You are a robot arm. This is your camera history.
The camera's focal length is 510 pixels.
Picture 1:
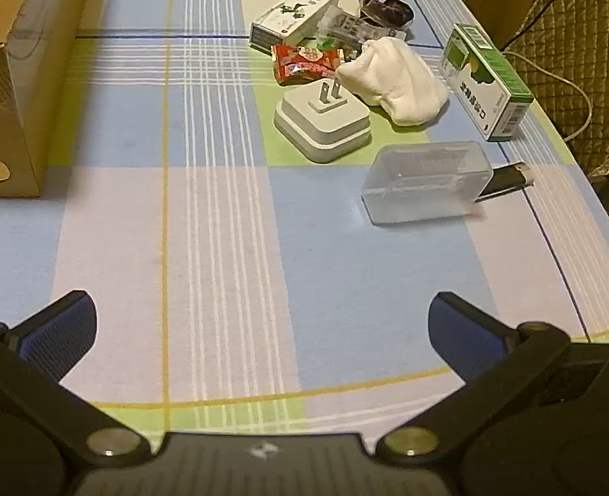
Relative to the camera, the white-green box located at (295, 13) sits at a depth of 46.4 cm.
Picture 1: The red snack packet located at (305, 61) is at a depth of 43.6 cm.
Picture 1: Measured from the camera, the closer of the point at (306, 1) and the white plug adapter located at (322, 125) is the white plug adapter located at (322, 125).
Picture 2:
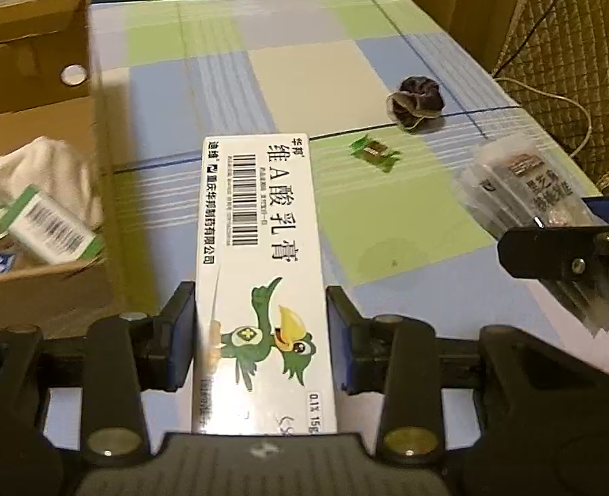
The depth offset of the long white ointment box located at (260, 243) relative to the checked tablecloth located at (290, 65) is -42.7 cm.
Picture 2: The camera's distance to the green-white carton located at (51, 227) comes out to 25.4 cm.
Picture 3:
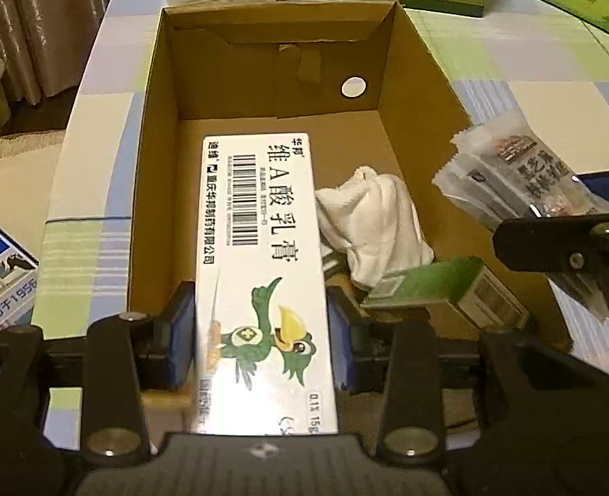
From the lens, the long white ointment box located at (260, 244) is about 15.5 cm away.
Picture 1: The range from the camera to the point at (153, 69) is 42.1 cm.
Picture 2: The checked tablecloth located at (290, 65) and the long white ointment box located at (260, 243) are 47.8 cm apart.
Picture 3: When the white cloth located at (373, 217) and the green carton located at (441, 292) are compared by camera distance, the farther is the white cloth.
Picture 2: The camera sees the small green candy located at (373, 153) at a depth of 49.9 cm.
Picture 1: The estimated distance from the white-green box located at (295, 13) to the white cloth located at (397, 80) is 13.4 cm.
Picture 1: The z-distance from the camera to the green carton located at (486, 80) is 43.3 cm.
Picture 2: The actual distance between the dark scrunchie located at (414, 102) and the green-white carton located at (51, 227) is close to 38.6 cm.
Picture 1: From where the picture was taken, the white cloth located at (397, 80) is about 41.7 cm away.
